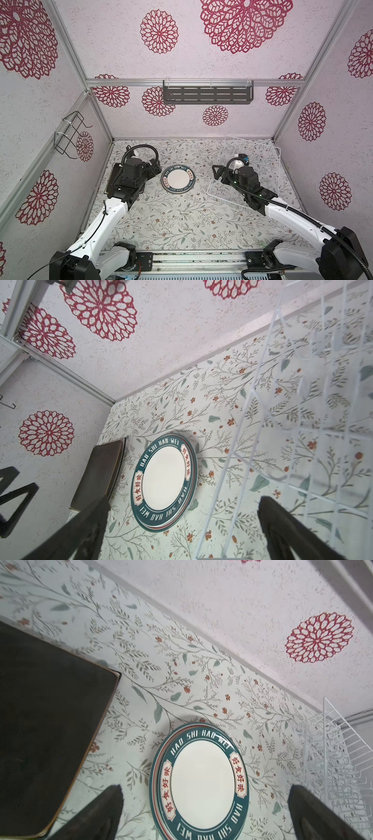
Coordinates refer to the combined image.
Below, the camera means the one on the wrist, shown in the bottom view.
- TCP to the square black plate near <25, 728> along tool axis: 11.2 centimetres
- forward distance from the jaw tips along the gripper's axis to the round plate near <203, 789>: 16.0 centimetres
